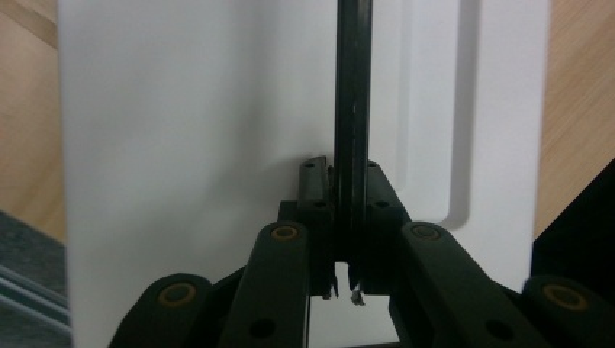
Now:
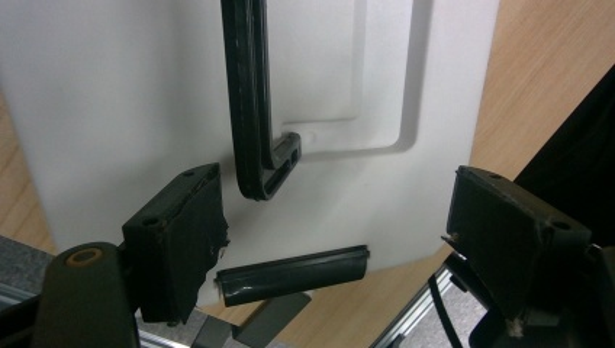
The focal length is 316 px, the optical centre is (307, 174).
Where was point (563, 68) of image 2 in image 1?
[582, 139]
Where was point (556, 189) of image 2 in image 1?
[587, 247]
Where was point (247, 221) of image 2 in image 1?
hidden
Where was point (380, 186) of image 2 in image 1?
hidden
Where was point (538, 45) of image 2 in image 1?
[556, 119]
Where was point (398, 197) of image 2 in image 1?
hidden
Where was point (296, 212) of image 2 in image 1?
hidden
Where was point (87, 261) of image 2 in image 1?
on the gripper
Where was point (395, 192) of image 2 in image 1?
hidden
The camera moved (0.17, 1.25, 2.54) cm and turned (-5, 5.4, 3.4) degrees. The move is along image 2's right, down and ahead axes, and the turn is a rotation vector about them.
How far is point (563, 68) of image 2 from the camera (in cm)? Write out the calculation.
Same point in image 1: (582, 139)
Lens distortion: small
Corrected for the turn = (582, 139) rotated by (5, -5.4, -3.4) degrees = (534, 100)
Parallax in y = 100 - 68 = 32 px
Pixels from centre = 100 - 174 = -74 px
Depth = (focal length × move down - pixels from centre × move ahead) / parallax = (316 × 1.25 - (-74) × 2.54) / 32 = (395 - (-187.96)) / 32 = 582.96 / 32 = 18.2 cm
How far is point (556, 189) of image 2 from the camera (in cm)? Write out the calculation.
Same point in image 1: (587, 247)
Lens distortion: small
Corrected for the turn = (587, 247) rotated by (5, -5.4, -3.4) degrees = (537, 200)
Parallax in x = 537 - 556 = -19 px
Pixels from centre = 537 - 307 = 230 px
Depth = (focal length × move right - pixels from centre × move ahead) / parallax = (316 × 0.17 - 230 × 2.54) / (-19) = (53.72 - 584.2) / (-19) = -530.48 / (-19) = 27.9 cm
